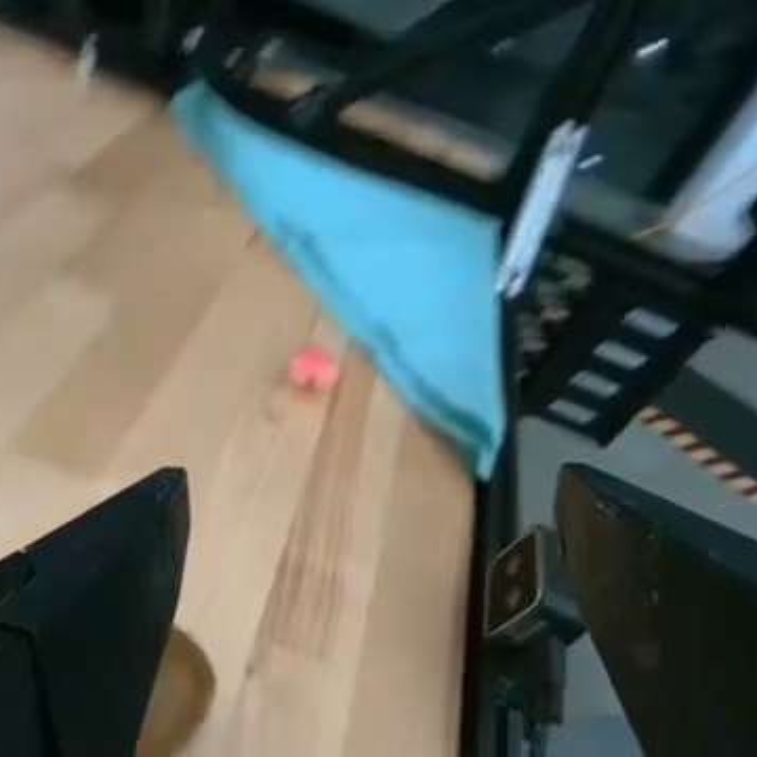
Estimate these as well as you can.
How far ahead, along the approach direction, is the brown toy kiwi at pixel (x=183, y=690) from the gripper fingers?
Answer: 3.7 in more.
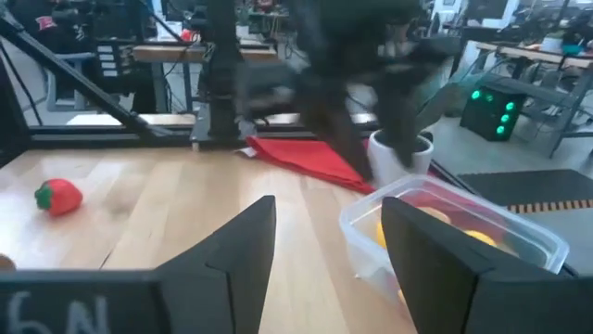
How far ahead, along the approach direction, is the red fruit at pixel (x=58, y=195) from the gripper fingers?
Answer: 9.3 in more.
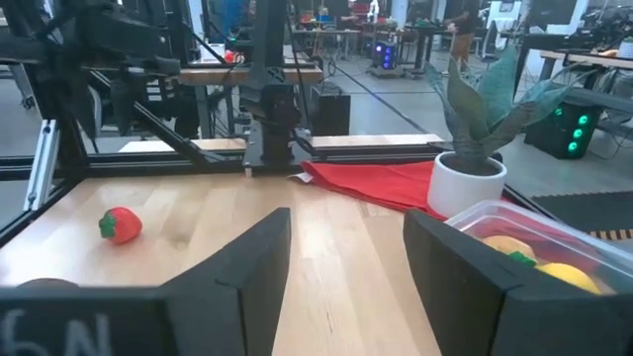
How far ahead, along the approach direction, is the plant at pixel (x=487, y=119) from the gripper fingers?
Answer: 12.3 in more.
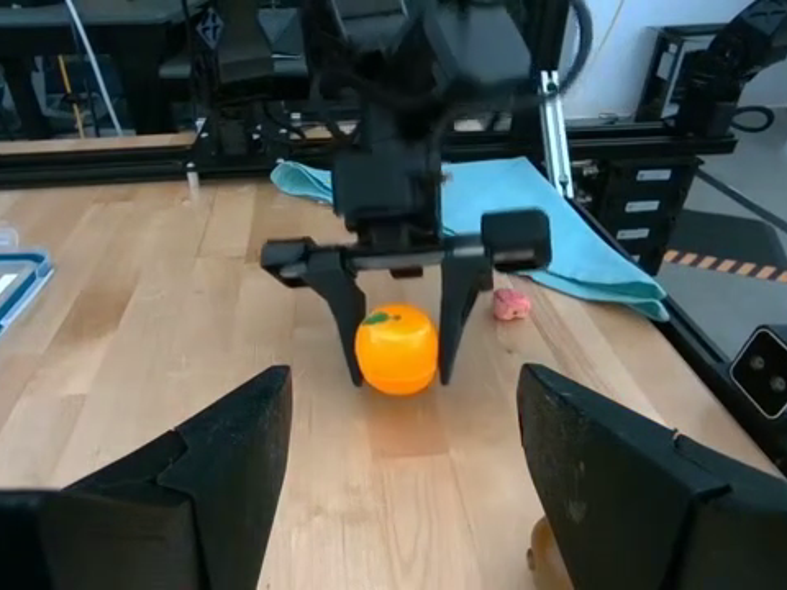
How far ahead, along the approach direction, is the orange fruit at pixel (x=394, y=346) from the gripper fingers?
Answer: 7.3 in more.
